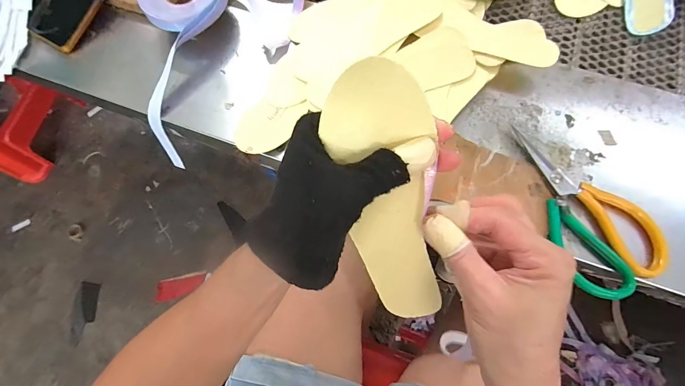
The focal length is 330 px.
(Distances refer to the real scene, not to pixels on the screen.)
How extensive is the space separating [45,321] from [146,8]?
109.5cm

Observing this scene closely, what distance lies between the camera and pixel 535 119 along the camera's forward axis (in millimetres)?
374

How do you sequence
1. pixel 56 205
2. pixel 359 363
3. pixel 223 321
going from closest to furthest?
pixel 223 321 → pixel 359 363 → pixel 56 205

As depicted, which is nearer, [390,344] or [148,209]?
[390,344]

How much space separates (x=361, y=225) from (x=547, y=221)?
9.03 inches

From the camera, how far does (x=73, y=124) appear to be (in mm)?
1316

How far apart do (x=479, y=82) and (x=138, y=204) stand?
1.18m

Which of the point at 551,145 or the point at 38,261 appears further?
the point at 38,261

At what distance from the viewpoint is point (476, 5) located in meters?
0.45

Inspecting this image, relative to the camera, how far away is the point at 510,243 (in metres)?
0.19

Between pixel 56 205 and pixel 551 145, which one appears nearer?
pixel 551 145

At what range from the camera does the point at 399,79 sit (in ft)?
0.55

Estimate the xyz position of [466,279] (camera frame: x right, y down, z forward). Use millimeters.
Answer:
(73, 50, 190)

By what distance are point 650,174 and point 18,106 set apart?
166.3 cm

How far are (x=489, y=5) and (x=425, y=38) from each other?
0.15 m

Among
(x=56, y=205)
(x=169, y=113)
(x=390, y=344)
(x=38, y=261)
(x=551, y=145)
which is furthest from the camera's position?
(x=56, y=205)

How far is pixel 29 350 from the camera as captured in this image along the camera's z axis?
101.9cm

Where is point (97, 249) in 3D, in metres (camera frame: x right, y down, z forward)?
(-0.808, 0.186, 1.072)

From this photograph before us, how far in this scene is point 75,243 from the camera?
42.99 inches

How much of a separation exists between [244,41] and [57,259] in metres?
1.11

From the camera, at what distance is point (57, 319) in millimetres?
1013

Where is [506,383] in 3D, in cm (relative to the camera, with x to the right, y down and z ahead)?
(9.2, 10.6, 18.2)

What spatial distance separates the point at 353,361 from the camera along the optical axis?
453 mm
